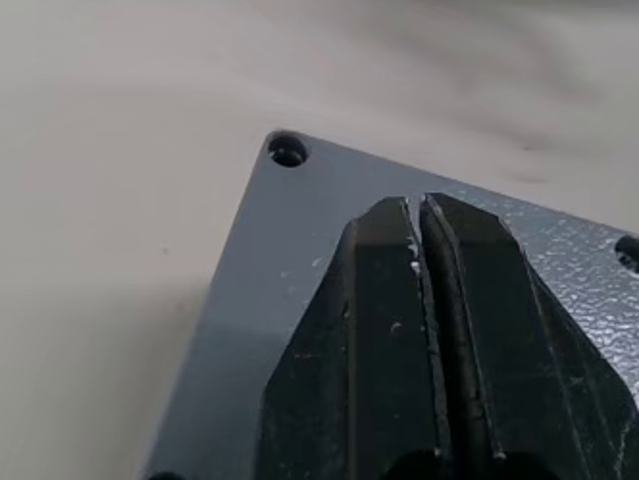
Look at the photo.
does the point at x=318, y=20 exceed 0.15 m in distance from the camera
yes
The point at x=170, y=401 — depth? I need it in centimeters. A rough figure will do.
12
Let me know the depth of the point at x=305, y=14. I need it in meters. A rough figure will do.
0.23
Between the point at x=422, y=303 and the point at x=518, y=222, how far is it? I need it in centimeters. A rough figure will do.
7
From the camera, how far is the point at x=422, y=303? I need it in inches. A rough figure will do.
3
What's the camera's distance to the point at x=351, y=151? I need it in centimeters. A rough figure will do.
14
